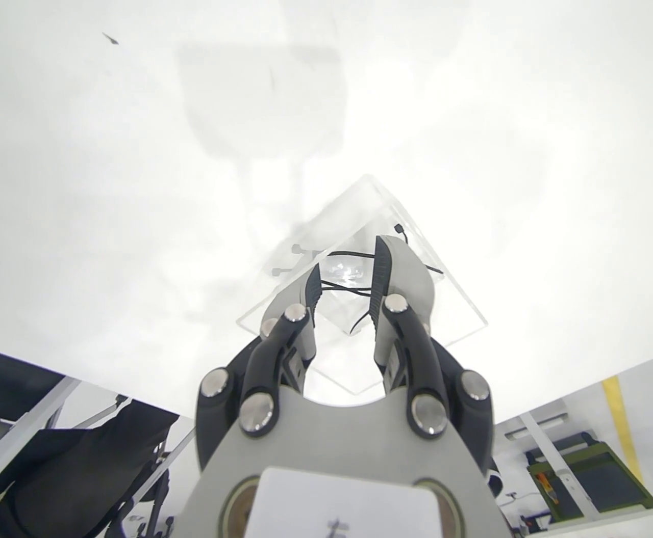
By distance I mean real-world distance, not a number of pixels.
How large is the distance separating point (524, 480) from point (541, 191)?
3618 millimetres

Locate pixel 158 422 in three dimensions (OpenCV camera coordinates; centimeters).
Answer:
(-50.9, 46.4, 61.7)

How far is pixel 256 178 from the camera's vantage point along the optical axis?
11.5 cm

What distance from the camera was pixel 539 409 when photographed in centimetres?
163.2

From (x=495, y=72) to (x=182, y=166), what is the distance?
0.15 m

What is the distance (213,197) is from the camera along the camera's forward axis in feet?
0.39

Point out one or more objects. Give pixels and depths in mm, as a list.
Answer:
- block (449, 326): 182 mm

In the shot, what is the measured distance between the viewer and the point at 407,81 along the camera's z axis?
9.8 centimetres

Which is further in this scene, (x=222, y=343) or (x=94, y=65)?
(x=222, y=343)

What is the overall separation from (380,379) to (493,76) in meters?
0.23

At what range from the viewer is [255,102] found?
99mm

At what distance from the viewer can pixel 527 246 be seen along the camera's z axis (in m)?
0.15

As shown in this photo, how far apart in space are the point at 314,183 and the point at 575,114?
0.13 metres

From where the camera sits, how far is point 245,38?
0.09 m

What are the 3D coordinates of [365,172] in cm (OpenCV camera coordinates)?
(1.0, -4.0, 11.7)

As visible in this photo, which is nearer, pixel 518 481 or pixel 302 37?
pixel 302 37

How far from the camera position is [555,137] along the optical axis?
11.4 centimetres
